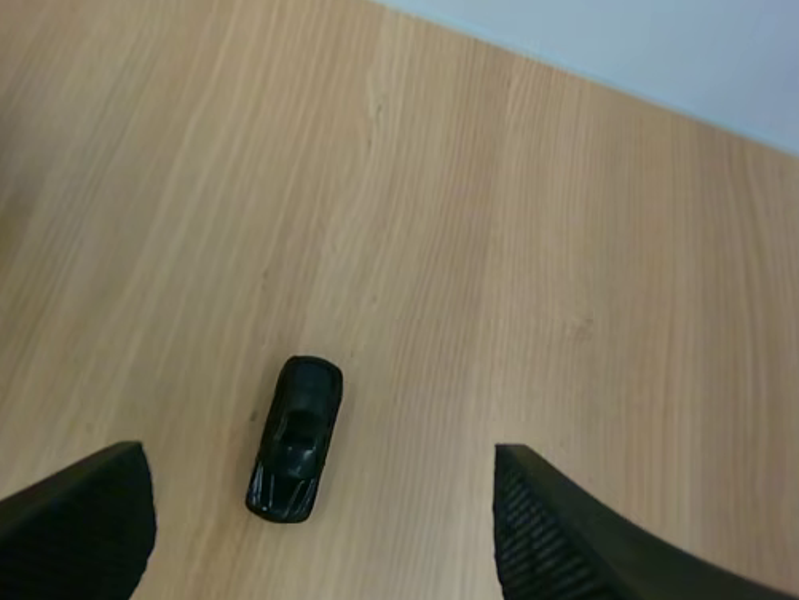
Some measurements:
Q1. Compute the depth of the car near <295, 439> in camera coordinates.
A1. Around 25 centimeters.

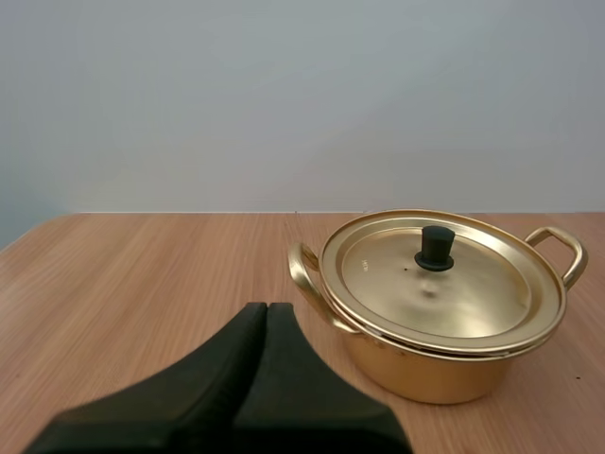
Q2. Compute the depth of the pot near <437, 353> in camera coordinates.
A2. Around 20 centimeters.

